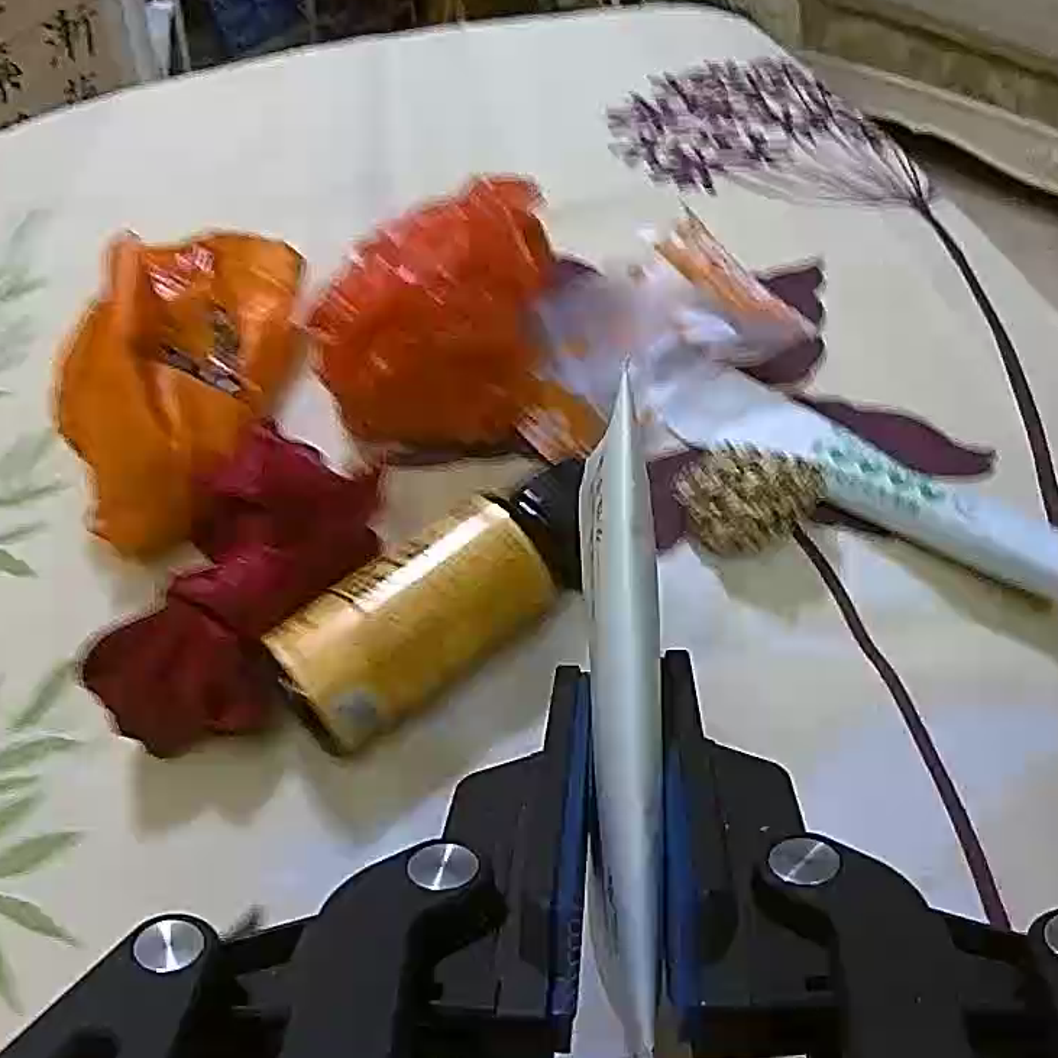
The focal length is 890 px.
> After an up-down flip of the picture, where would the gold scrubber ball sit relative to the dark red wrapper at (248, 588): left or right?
right
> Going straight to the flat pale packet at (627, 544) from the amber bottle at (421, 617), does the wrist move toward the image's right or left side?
right
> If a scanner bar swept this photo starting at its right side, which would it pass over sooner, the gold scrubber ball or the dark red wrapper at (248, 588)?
the gold scrubber ball
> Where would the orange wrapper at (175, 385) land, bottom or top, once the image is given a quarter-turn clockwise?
top
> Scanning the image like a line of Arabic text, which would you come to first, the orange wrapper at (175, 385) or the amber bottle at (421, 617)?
the amber bottle
